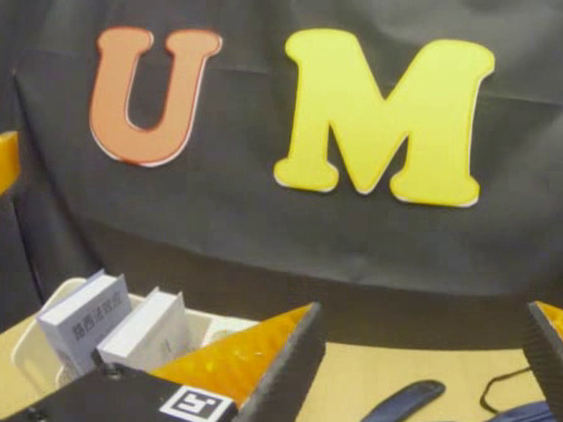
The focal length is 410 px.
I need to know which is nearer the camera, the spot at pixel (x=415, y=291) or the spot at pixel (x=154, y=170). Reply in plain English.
The spot at pixel (x=415, y=291) sits closer.
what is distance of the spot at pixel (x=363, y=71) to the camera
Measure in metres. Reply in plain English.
About 0.655 meters from the camera.
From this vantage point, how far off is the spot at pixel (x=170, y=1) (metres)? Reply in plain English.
The spot at pixel (x=170, y=1) sits about 0.759 meters away.
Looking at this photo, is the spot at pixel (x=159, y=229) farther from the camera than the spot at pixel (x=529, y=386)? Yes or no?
yes
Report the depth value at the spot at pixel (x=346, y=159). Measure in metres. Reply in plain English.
Around 0.698 meters.
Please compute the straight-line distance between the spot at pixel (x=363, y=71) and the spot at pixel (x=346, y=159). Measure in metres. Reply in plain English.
About 0.173 meters, straight-line.
